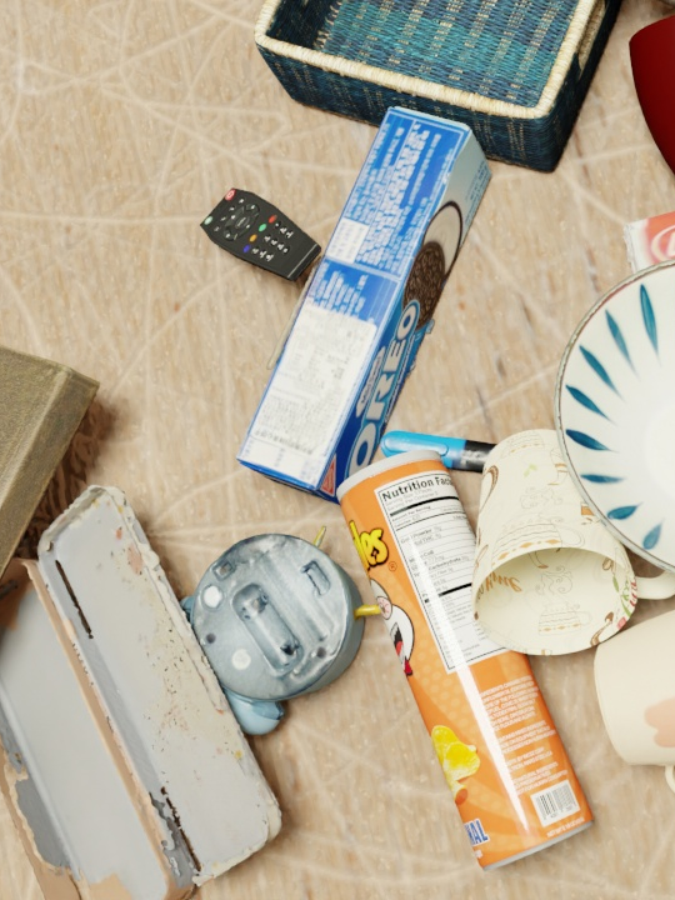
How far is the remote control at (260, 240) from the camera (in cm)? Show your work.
Edge pixels: (216, 205), (307, 269)
True size parallel to the image plane ≈ 6.6 cm
Size in pixels = √((307 − 216)² + (269 − 205)²) = 111 px
Focal length ≈ 1150 px
Distance from the camera = focal length × true size / size in pixels = 1150 × 6.6 / 111 = 68.4 cm
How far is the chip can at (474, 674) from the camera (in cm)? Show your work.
Edge pixels: (384, 458), (540, 849)
True size parallel to the image plane ≈ 22.2 cm
Size in pixels = √((540 − 384)² + (849 − 458)²) = 421 px
Distance from the camera = focal length × true size / size in pixels = 1150 × 22.2 / 421 = 60.6 cm
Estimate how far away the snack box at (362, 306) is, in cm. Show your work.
Edge pixels: (450, 120), (290, 486)
True size parallel to the image plane ≈ 23.0 cm
Size in pixels = √((450 − 290)² + (486 − 120)²) = 399 px
Distance from the camera = focal length × true size / size in pixels = 1150 × 23.0 / 399 = 66.3 cm
